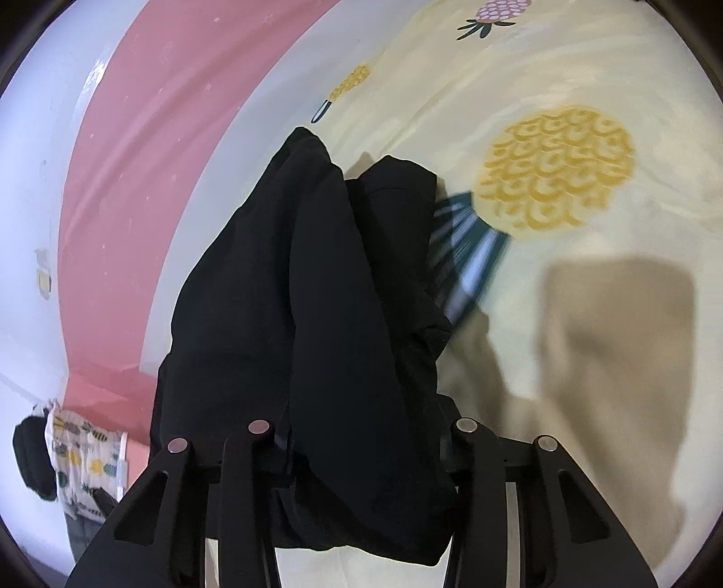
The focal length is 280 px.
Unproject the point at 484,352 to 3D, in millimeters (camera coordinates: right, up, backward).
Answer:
(58, -22, -119)

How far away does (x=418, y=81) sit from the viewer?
0.285 metres

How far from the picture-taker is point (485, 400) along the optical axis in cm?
11.0

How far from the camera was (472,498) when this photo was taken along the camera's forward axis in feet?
0.163

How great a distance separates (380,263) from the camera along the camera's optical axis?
0.132 metres

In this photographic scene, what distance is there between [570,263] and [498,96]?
0.180m

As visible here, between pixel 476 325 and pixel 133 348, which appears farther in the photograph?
pixel 133 348

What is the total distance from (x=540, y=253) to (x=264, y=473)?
0.469 ft

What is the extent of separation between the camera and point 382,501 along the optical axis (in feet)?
0.216

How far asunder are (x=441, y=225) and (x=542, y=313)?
9.3cm

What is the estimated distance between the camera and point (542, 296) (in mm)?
105

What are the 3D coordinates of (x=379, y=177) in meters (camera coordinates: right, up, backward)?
(0.014, 0.086, -0.175)

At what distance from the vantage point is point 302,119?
1.819 ft

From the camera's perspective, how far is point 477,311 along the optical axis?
129 mm

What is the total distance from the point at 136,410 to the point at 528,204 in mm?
1757

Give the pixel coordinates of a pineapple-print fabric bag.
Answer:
(82,466)

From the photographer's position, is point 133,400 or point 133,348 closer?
point 133,348
